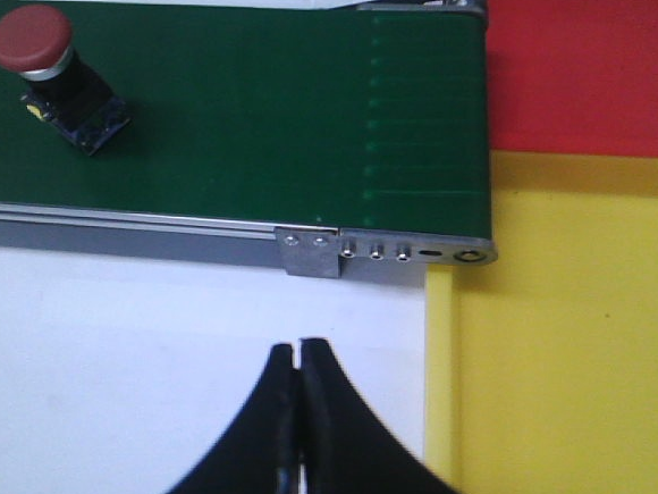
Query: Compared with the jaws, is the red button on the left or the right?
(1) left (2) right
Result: (1)
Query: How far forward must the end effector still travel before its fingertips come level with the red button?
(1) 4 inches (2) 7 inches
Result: (2)
